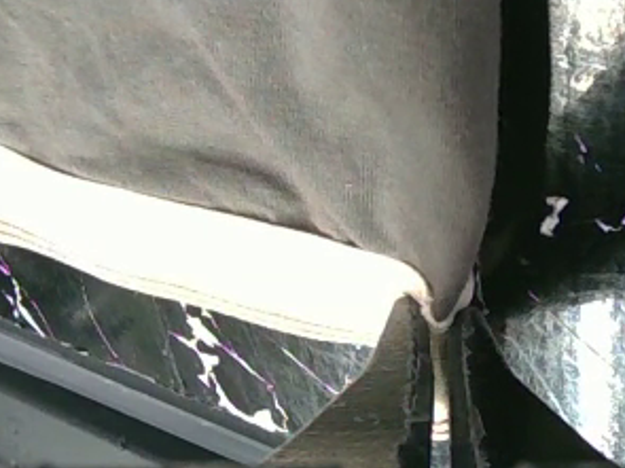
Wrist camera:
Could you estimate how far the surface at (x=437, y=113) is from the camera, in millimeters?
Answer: 115 millimeters
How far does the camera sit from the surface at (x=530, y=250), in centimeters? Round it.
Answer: 13 centimeters
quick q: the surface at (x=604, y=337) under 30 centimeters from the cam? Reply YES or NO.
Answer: YES
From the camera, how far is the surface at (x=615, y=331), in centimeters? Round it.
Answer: 13 centimeters
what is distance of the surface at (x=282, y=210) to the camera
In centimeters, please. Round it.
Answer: 15 centimeters
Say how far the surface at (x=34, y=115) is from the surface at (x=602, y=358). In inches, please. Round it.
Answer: 5 inches
